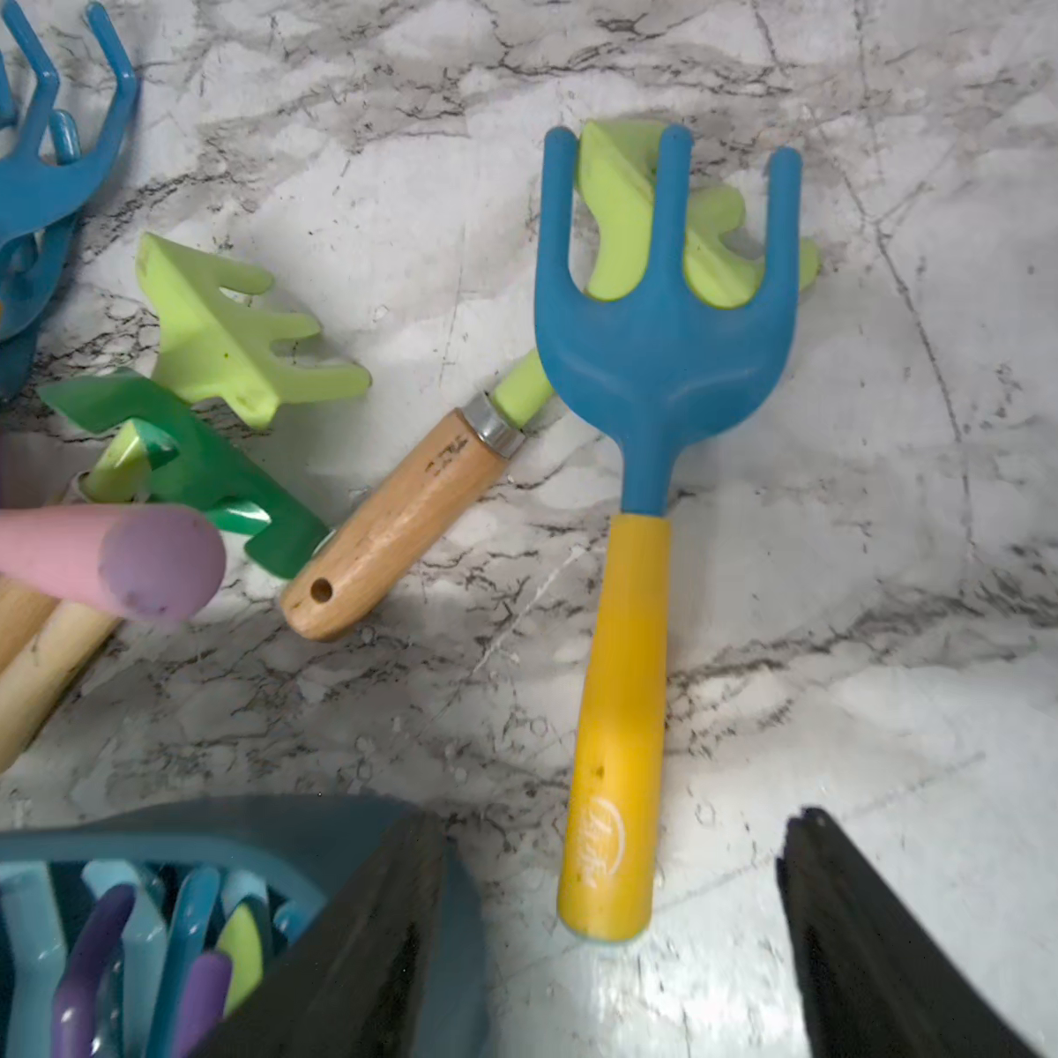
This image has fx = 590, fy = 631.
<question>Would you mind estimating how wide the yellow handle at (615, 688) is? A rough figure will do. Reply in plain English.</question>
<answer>The breadth of the yellow handle at (615, 688) is about 0.02 m.</answer>
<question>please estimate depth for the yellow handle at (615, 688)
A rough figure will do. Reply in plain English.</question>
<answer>Seen from the camera, the yellow handle at (615, 688) lies at a depth of 0.15 m.</answer>
